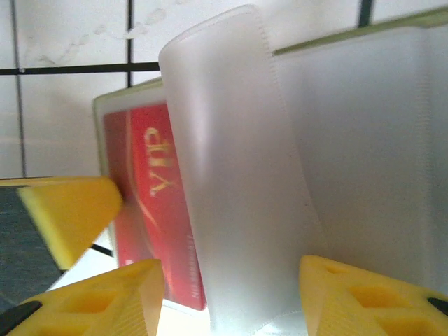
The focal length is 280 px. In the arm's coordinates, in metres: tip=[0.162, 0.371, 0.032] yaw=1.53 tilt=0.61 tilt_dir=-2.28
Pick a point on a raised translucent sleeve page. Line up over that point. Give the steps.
Raised translucent sleeve page: at (238, 196)
Where the gripper would land: (240, 263)
Offset right in the image ~ 0.000 m
Offset up in the image ~ 0.024 m
Image right, in the arm's axes = (cos(yaw), sin(yaw)) = (cos(1.53), sin(1.53)) = (0.041, 0.999)
Image up, in the arm's axes = (-sin(yaw), cos(yaw)) = (-0.999, 0.041)
Move = offset right * image right + offset up * image up = 0.000 * (0.041, 0.999) + 0.024 * (-0.999, 0.041) = (-0.024, 0.001) m
Target = tip + move = (0.162, 0.371) + (-0.024, 0.001) = (0.138, 0.372) m
Length of the move = sqrt((-0.024)**2 + 0.001**2) = 0.024 m
Lined up to begin with (within 0.02 m)? 0.024 >= 0.02, so no
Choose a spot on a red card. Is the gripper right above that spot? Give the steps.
Red card: at (146, 210)
Where the gripper would land: (240, 263)
Offset right in the image ~ -0.051 m
Offset up in the image ~ 0.013 m
Image right, in the arm's axes = (cos(yaw), sin(yaw)) = (cos(1.53), sin(1.53)) = (0.041, 0.999)
Image up, in the arm's axes = (-sin(yaw), cos(yaw)) = (-0.999, 0.041)
Move = offset right * image right + offset up * image up = -0.051 * (0.041, 0.999) + 0.013 * (-0.999, 0.041) = (-0.015, -0.050) m
Target = tip + move = (0.162, 0.371) + (-0.015, -0.050) = (0.147, 0.321) m
Length of the move = sqrt((-0.015)**2 + (-0.050)**2) = 0.052 m
Lined up (within 0.02 m)? 0.052 >= 0.02, so no
